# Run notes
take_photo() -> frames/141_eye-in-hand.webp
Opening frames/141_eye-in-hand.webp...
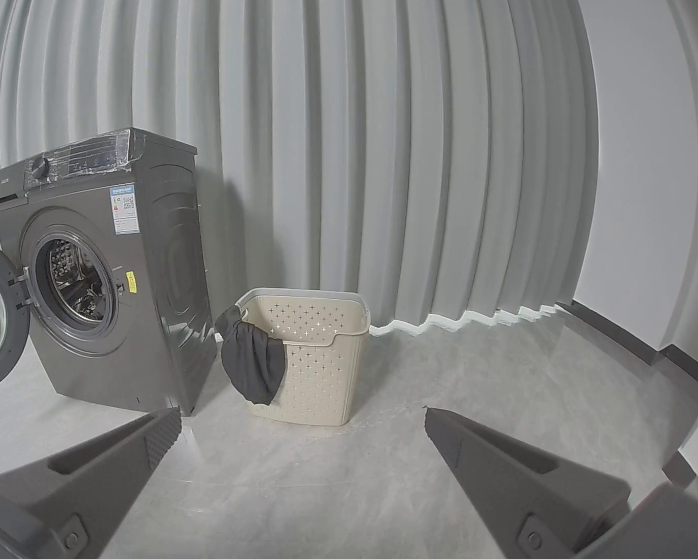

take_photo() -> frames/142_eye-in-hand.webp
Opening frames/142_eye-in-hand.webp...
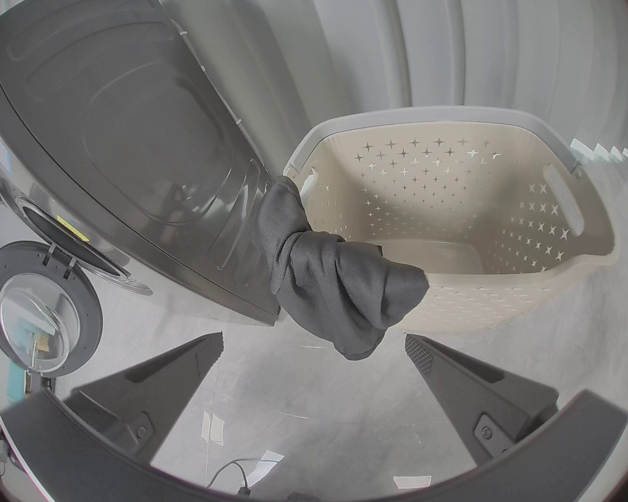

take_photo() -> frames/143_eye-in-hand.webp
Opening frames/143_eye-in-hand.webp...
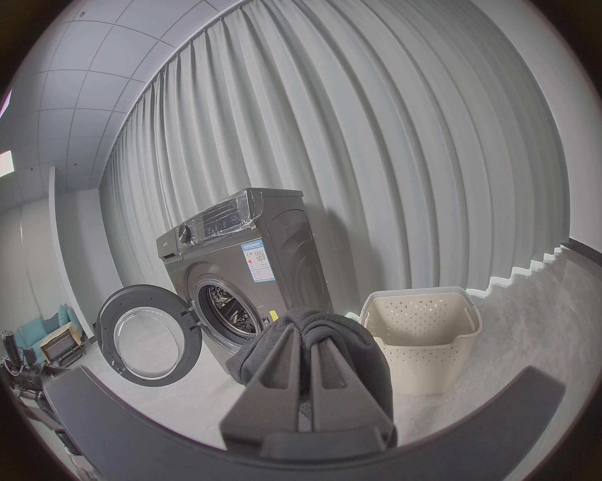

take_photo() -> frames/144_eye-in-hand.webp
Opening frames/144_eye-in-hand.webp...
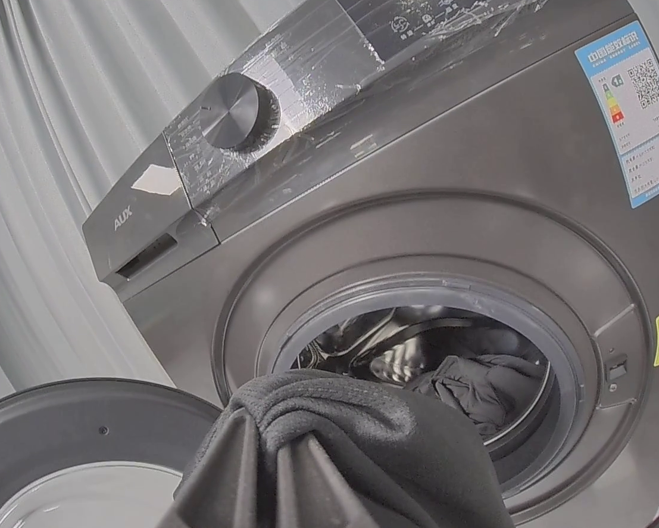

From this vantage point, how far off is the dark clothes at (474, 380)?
The camera is 454 millimetres from the dark clothes at (474, 380).

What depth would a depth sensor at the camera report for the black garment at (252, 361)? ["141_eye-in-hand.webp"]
Roughly 606 millimetres from the viewpoint.

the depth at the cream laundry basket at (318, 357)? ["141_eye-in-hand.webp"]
Roughly 665 millimetres.

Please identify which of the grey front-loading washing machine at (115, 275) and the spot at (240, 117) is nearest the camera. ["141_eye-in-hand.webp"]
Looks like the grey front-loading washing machine at (115, 275).

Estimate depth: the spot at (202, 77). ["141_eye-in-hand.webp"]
Looks like 769 millimetres.

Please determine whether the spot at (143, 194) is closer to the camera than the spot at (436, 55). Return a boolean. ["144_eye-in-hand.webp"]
false

